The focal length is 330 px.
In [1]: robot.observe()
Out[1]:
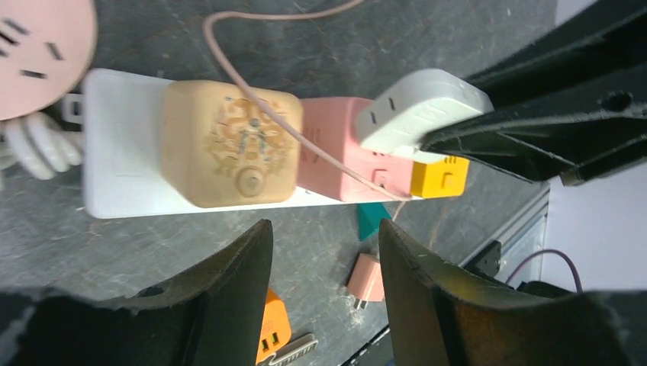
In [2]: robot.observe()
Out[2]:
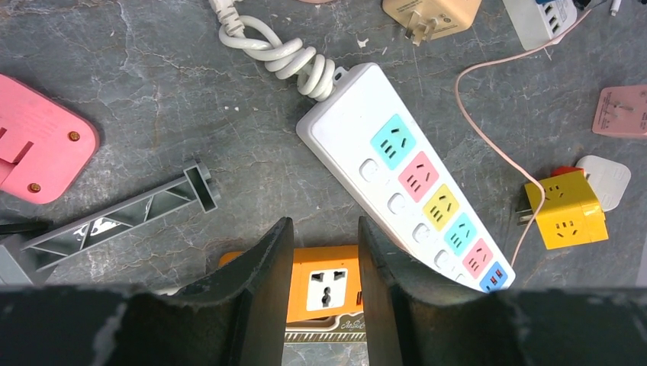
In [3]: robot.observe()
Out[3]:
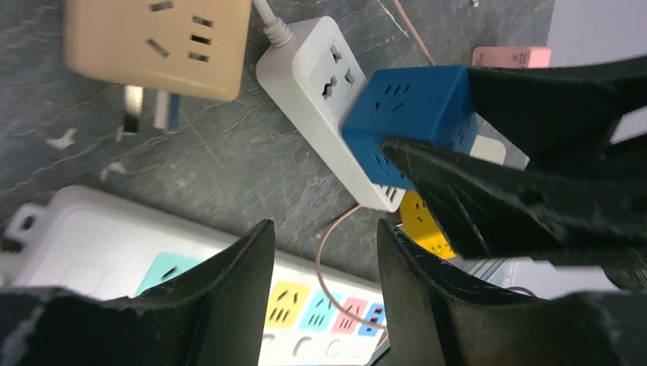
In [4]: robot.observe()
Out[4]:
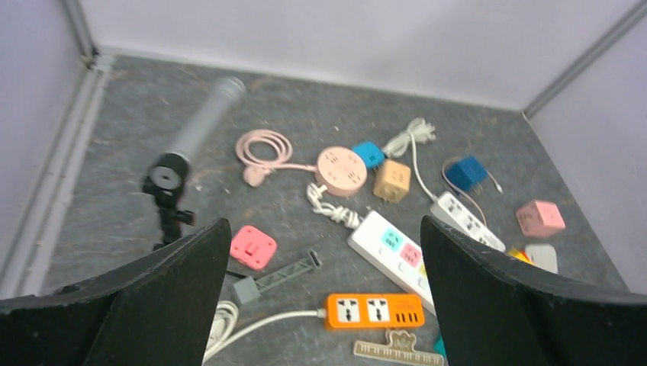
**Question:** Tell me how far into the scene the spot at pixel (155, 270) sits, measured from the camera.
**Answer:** 8.7 centimetres.

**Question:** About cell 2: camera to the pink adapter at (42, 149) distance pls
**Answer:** 18.3 centimetres.

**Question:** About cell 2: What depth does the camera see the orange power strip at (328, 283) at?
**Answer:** 26.4 centimetres.

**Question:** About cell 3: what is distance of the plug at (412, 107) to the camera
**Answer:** 18.6 centimetres.

